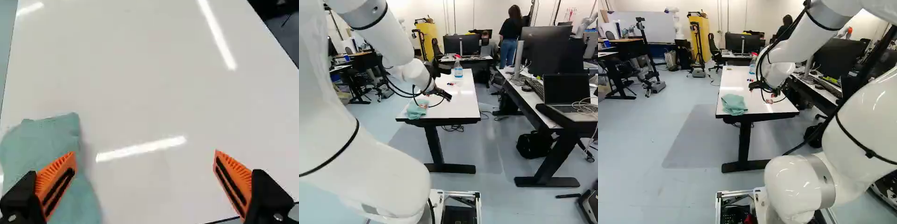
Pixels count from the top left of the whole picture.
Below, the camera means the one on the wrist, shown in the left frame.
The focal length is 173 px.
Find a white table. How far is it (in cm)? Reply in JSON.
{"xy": [158, 96], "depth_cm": 33.1}
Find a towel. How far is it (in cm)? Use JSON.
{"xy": [58, 138], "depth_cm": 30.5}
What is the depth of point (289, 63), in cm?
30.5
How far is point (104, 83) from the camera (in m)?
0.367
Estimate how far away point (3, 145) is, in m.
0.320
